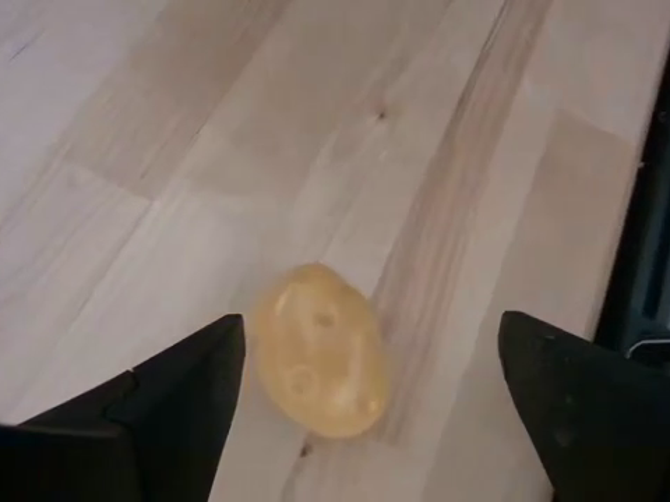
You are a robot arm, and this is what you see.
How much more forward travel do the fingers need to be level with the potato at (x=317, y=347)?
Approx. 26 millimetres

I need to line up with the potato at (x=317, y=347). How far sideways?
Left: 11 millimetres

